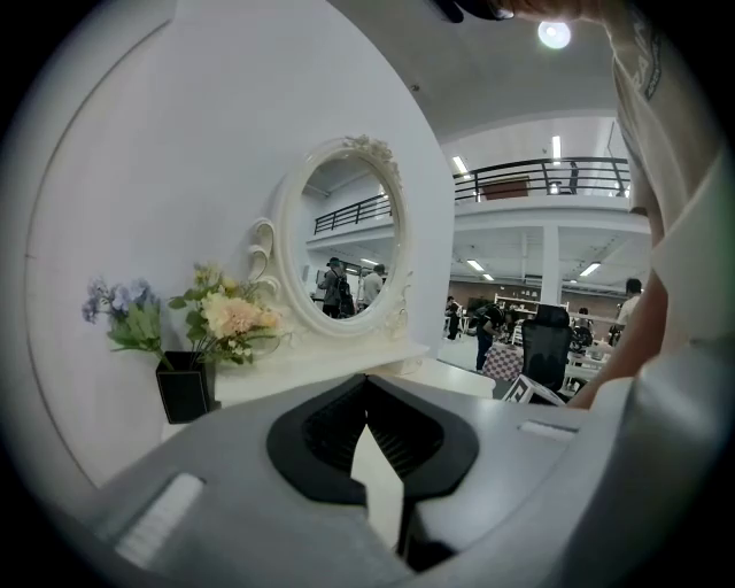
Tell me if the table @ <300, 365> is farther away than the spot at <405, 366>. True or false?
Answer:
false
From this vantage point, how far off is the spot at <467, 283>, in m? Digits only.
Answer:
5.857
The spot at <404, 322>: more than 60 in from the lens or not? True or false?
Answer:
false
